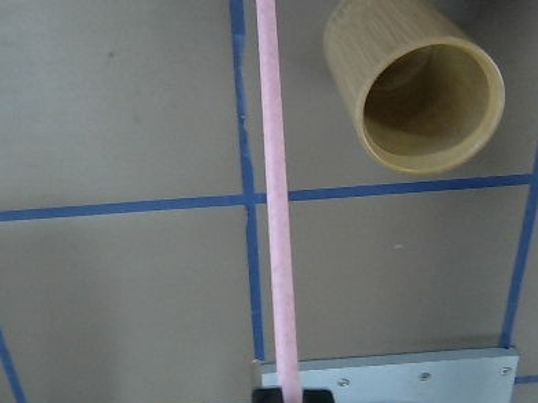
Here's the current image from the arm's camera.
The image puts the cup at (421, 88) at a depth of 0.444 m.
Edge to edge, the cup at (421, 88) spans 0.078 m.
